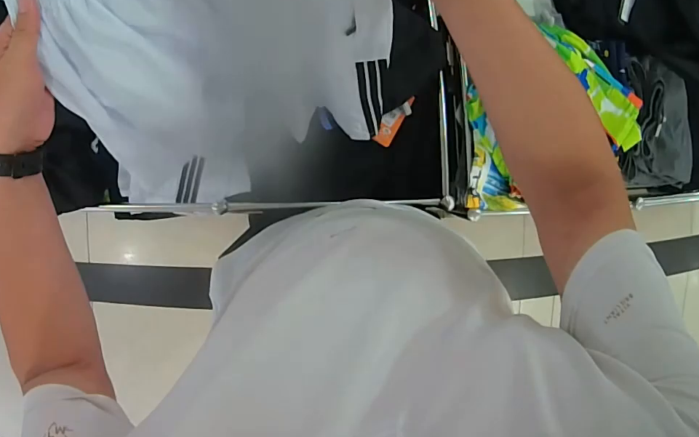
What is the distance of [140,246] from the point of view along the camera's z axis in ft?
5.104

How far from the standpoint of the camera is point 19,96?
247 mm

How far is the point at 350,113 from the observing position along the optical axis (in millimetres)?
526

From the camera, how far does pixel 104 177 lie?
0.746 meters

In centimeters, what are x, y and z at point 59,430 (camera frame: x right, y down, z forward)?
(-20.1, 16.6, 25.3)

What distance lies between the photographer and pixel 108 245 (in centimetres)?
156.0

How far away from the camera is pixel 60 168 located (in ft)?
2.126

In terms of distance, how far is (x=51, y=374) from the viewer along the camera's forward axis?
1.035ft

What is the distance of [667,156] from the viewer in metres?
0.767

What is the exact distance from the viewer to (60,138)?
65.0cm

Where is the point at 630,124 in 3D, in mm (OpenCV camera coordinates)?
(526, -149, 692)

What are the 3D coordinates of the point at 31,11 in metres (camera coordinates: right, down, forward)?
(-0.222, -0.147, 0.235)
